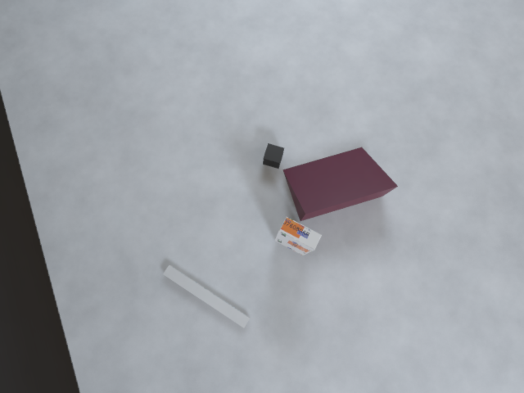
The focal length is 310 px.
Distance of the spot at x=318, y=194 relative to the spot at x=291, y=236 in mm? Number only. 94
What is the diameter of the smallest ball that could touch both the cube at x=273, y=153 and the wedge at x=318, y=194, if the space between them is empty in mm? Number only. 6
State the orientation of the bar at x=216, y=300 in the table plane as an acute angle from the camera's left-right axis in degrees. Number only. 32
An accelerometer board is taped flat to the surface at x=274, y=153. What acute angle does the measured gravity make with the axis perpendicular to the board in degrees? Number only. 0
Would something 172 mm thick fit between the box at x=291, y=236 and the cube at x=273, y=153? no
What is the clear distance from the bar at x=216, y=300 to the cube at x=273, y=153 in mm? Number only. 188
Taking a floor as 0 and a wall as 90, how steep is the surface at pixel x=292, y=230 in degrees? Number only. 0
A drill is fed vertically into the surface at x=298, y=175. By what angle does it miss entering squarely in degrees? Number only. 34
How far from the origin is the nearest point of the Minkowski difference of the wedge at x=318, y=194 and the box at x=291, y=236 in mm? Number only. 22
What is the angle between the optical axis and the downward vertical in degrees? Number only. 14
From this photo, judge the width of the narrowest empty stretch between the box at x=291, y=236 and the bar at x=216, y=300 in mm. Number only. 102
